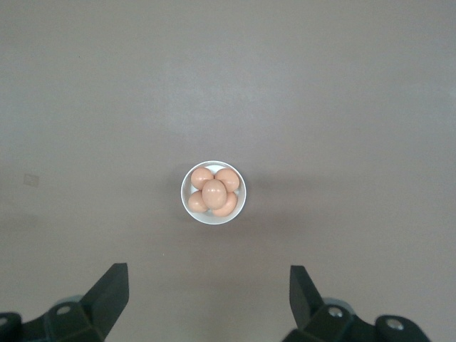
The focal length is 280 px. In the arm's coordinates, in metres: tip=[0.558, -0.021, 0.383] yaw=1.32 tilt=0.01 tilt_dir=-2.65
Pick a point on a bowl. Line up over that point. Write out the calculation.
Bowl: at (214, 193)
Where the gripper would land: (223, 185)
Offset right in the picture: about -0.015 m
Offset up in the picture: about -0.012 m
Picture right, in the arm's axes = (cos(yaw), sin(yaw)) = (cos(1.32), sin(1.32)) = (0.248, 0.969)
Picture up, in the arm's axes = (-sin(yaw), cos(yaw)) = (-0.969, 0.248)
Move = offset right * picture right + offset up * picture up = -0.015 * (0.248, 0.969) + (-0.012) * (-0.969, 0.248) = (0.008, -0.018) m
New position = tip + move = (0.558, -0.021) + (0.008, -0.018) = (0.566, -0.039) m
Distance to move = sqrt(0.008^2 + (-0.018)^2) = 0.01970 m
Lined up before the move (within 0.02 m)? 0.01970 < 0.02, so yes
